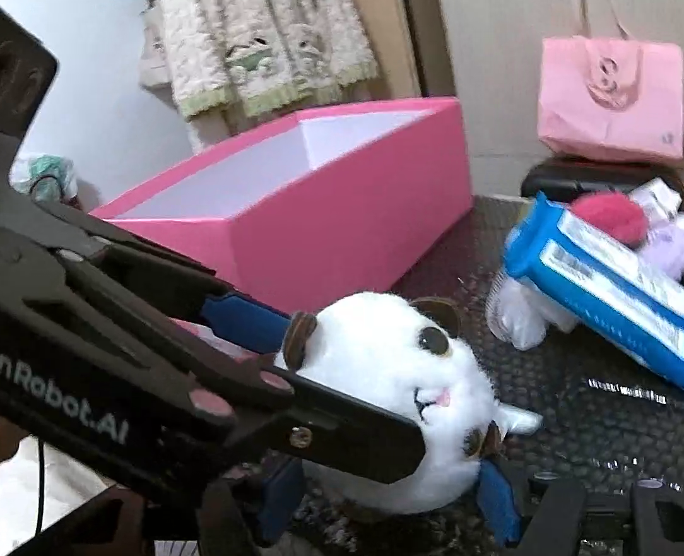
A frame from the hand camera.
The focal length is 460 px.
Input: Tell me the distance from the viewpoint to the surface at (259, 112). In inches, please. No need to be exact. Answer in JSON.
Output: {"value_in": 44}
Input: Give me the direct distance from the surface at (259, 112) to the surface at (447, 230). In inches, please. No need to be exact. Answer in JSON.
Output: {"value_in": 33}
Input: What's the depth to the surface at (645, 106)? In inches, please. No need to be exact. Answer in JSON.
Output: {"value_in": 30}
Input: Which sits in front relative to the camera, the surface at (194, 414) or the surface at (618, 252)? Answer in JSON.
Output: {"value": "surface at (194, 414)"}
Input: Along the viewing direction, how far away is the surface at (408, 529)? In inches, please. No need to be exact. Answer in JSON.
Output: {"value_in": 7}
Input: How far from the surface at (194, 414) is the surface at (618, 252)? In inches, please. No need to be exact. Answer in JSON.
Output: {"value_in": 10}
Input: Guess how far the surface at (320, 7) is from the lens. In inches, please. No need to be exact. Answer in JSON.
Output: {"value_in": 45}
